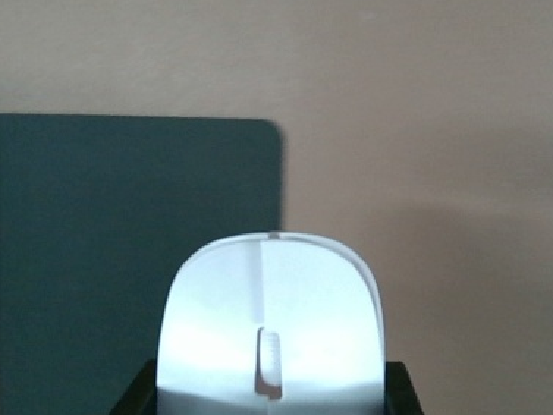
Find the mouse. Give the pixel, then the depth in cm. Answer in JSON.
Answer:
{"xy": [269, 401], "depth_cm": 13.3}

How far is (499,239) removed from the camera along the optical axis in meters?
0.265

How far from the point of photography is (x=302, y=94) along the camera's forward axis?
0.271 meters

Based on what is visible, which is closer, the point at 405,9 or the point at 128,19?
the point at 405,9

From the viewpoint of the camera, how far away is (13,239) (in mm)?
310

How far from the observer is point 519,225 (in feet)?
0.860

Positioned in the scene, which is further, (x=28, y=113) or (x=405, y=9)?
(x=28, y=113)

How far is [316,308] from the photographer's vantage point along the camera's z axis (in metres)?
0.134

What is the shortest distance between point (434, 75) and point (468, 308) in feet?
0.372

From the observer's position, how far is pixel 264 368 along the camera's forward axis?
0.439 ft

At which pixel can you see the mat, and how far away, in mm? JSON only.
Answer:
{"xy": [131, 274], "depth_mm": 301}

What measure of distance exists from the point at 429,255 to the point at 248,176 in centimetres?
9.6

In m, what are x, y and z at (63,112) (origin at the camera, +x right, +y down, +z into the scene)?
(-0.108, -0.049, 0.294)

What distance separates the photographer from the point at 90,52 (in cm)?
28.6

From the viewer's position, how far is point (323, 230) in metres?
0.280

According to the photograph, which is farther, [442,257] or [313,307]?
[442,257]

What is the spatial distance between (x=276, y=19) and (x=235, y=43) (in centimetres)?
2.3

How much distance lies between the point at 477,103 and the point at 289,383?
177 mm

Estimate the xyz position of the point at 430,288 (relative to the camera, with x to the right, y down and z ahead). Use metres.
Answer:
(0.075, 0.039, 0.275)
